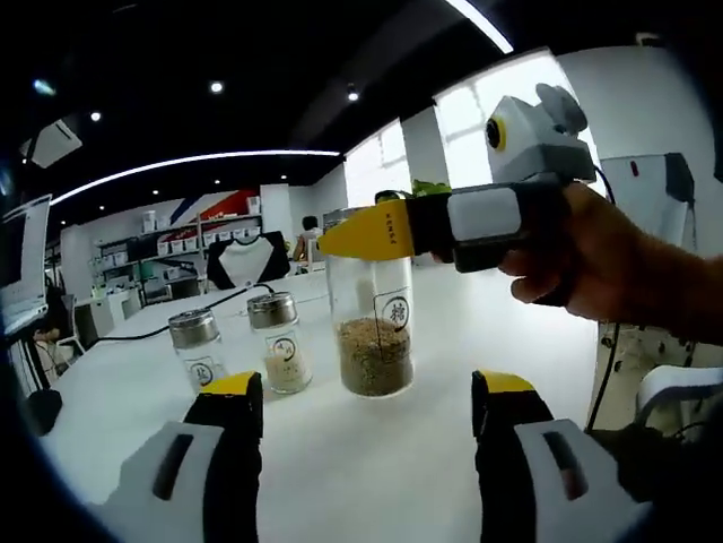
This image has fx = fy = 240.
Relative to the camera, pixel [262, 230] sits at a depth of 473.4 cm.
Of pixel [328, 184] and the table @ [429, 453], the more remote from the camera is pixel [328, 184].
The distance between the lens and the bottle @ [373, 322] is 13.5 cm.
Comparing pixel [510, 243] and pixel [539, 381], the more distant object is pixel [539, 381].
